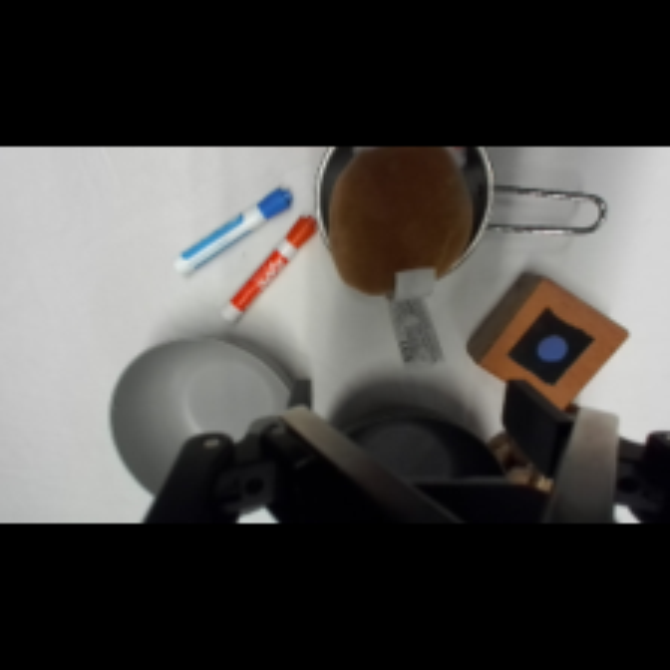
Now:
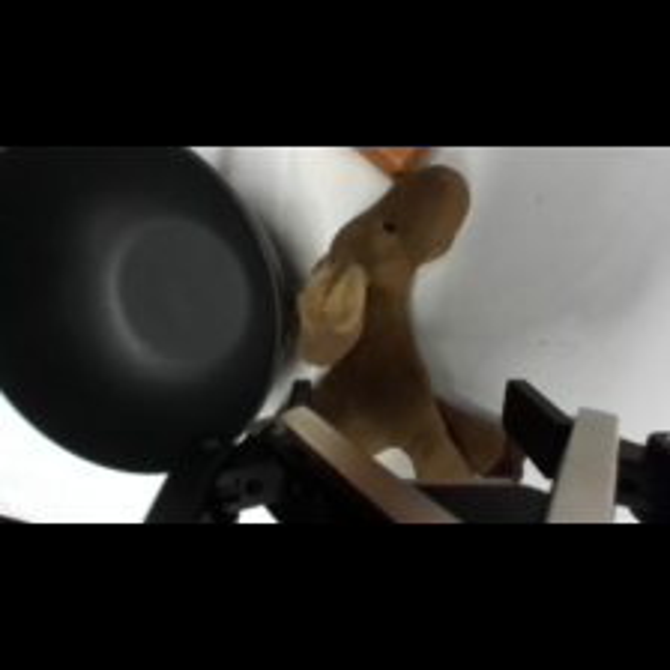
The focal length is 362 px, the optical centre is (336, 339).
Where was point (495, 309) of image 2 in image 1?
hidden
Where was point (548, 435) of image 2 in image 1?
on the gripper
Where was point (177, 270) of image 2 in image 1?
[397, 448]
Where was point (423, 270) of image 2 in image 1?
hidden
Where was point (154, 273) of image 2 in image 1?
[381, 450]
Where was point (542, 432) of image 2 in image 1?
on the gripper
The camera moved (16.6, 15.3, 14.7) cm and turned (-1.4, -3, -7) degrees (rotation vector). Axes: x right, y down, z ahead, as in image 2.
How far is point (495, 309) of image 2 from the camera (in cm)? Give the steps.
Match in image 1: hidden, so can't triangulate
Depth ≈ 20.1 cm
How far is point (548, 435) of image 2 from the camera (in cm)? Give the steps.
Match in image 1: it moves with the camera, so can't triangulate
Depth ≈ 11.5 cm
